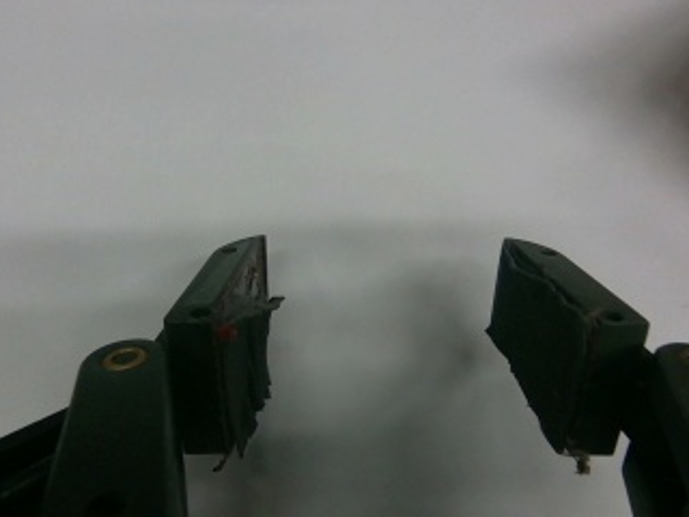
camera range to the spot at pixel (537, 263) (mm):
91
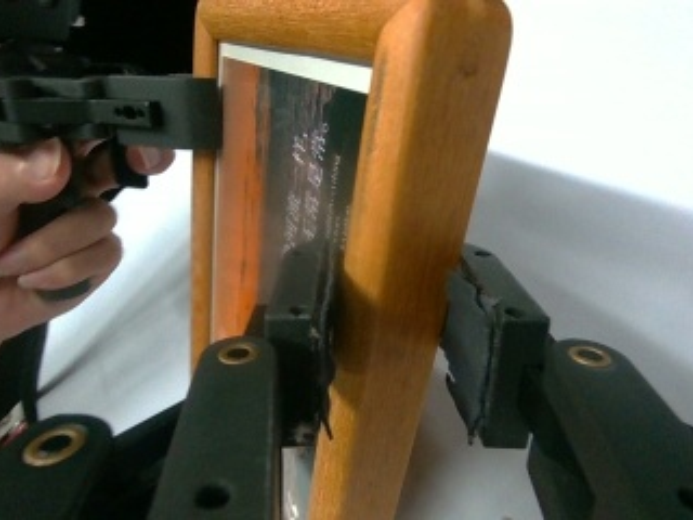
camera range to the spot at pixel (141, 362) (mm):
286
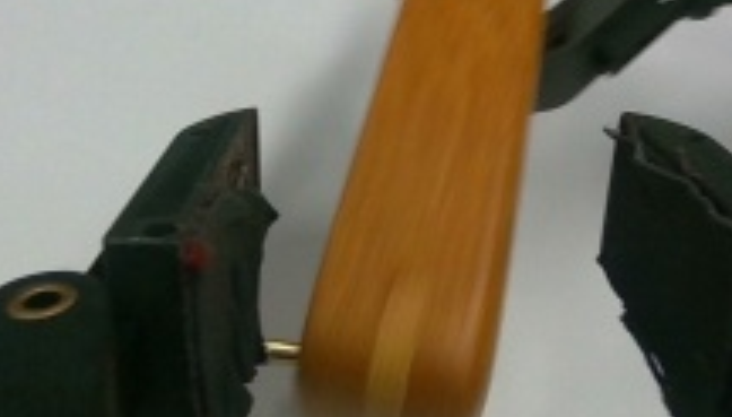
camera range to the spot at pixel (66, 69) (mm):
331
